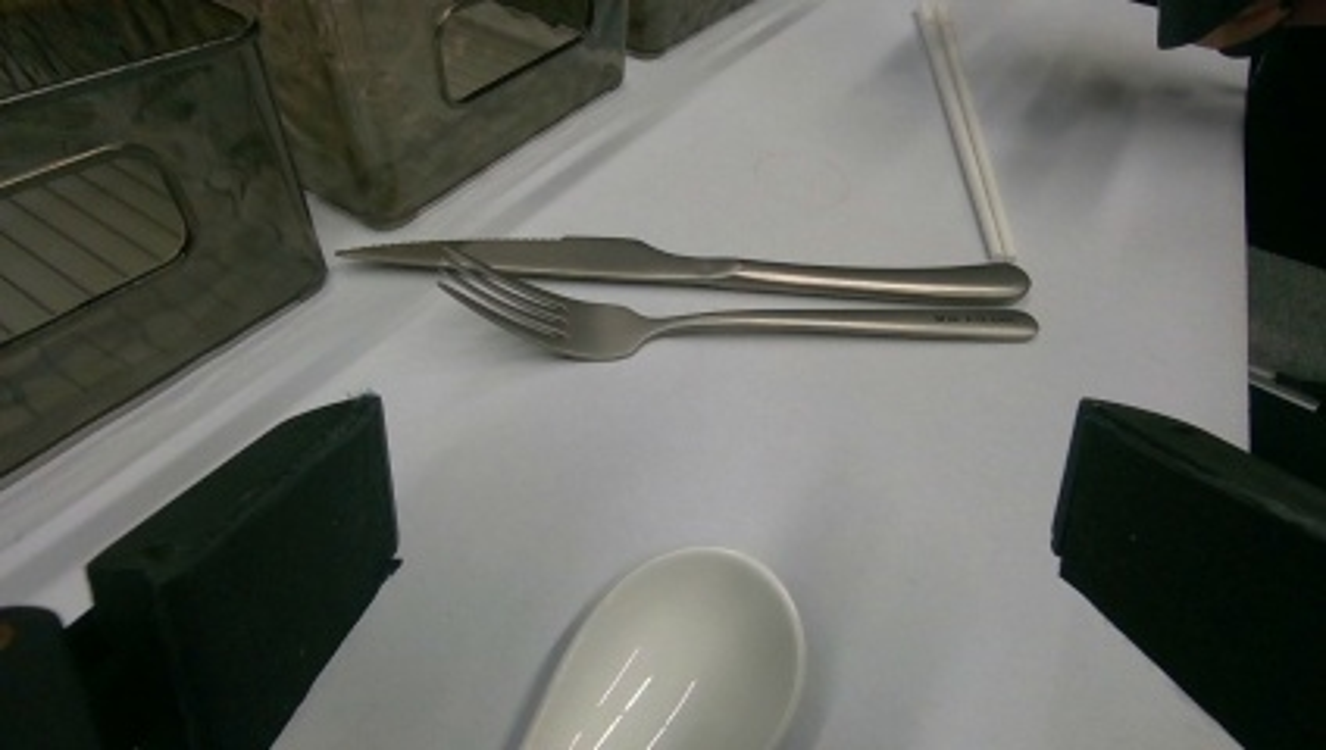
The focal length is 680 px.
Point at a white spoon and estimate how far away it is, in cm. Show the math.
Pixel: (673, 657)
Edges: (567, 648), (805, 648)
Size in pixels = 805 - 567 = 238 px
Physical size ≈ 5.0 cm
Depth = focal length · physical size / size in pixels = 680 · 5.0 / 238 = 14.3 cm
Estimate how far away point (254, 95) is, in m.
0.171
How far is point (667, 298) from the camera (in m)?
0.224
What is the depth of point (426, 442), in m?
0.179
